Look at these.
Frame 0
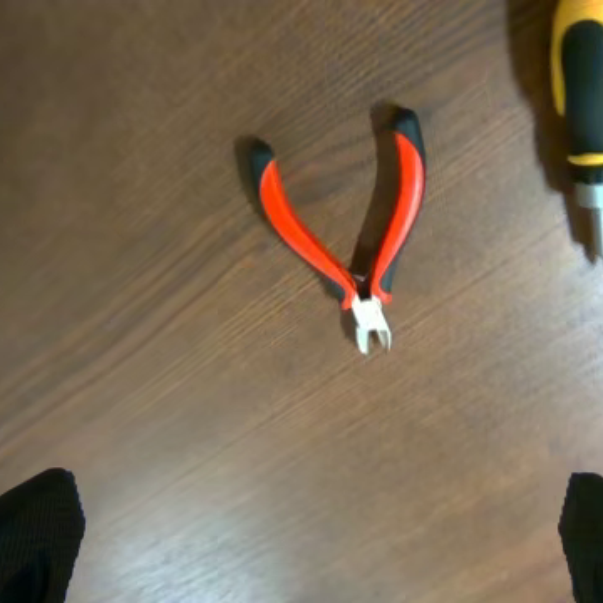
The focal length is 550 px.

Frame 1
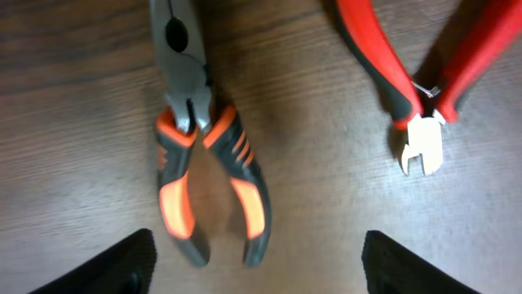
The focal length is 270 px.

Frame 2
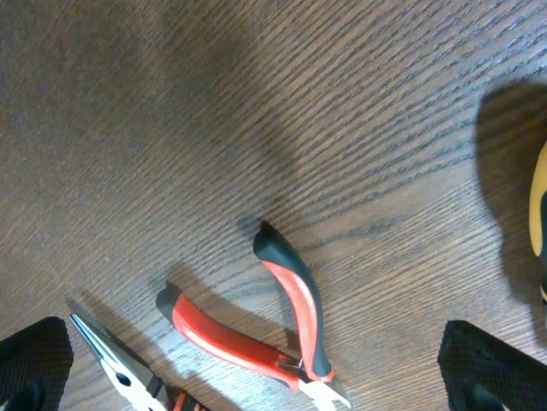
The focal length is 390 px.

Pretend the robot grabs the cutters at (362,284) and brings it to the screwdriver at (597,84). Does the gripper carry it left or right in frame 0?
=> right
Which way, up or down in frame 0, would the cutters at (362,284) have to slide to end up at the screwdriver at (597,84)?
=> up
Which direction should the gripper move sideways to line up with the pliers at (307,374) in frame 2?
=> right
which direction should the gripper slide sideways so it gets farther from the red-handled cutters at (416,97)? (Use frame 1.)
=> left
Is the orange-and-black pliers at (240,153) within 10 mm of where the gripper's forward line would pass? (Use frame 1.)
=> nope
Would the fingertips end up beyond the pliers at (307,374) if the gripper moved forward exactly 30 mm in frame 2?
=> nope
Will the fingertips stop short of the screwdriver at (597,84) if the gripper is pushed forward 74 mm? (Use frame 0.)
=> yep
